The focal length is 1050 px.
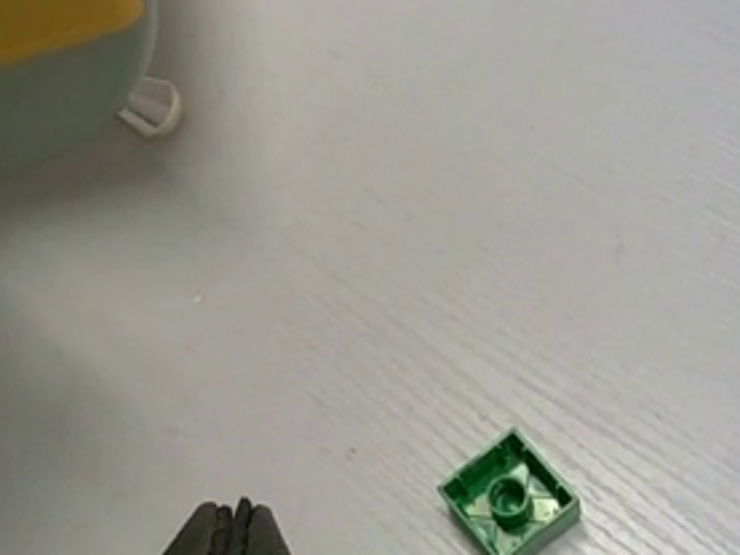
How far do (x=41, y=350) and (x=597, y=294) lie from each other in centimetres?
21.6

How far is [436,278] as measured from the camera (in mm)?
389

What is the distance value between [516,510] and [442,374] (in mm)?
66

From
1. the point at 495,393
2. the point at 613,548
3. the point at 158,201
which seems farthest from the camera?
the point at 158,201

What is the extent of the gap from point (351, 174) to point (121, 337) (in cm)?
11.0

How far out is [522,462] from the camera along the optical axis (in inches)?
13.47

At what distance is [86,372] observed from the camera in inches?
15.96

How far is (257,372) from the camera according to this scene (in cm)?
38.8

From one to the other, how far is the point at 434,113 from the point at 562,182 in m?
0.06

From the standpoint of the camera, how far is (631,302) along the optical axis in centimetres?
36.8

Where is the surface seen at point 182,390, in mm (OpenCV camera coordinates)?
(-71, 43, 392)

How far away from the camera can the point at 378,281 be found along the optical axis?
0.39 m

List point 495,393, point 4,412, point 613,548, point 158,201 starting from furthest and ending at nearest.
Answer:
point 158,201, point 4,412, point 495,393, point 613,548

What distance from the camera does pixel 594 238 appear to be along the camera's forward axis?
382 mm

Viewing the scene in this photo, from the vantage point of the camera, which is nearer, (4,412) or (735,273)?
(735,273)

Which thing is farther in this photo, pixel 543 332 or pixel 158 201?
pixel 158 201

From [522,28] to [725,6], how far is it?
0.07m

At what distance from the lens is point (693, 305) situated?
36.3cm

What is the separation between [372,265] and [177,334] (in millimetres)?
80

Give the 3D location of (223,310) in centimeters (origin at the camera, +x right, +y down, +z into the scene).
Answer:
(-5.7, 1.3, 40.3)

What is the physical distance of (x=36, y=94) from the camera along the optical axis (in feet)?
1.28

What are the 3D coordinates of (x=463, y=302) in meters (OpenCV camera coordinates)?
(0.033, 0.010, 0.382)

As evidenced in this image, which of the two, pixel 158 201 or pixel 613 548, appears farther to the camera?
pixel 158 201
